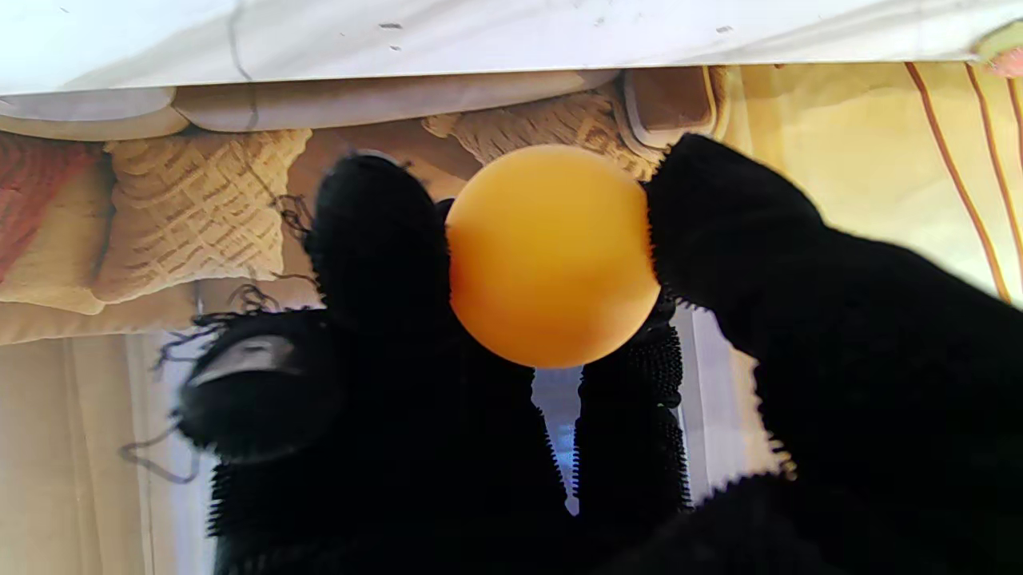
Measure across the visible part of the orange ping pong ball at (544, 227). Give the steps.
Actual span ≈ 4.9 cm
Endpoints: (533, 146), (565, 368)
Span in the image = sqrt((565 - 533)^2 + (368 - 146)^2) = 224 px
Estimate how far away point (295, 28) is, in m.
0.31
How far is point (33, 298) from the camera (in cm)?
46.1
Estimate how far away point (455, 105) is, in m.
0.48
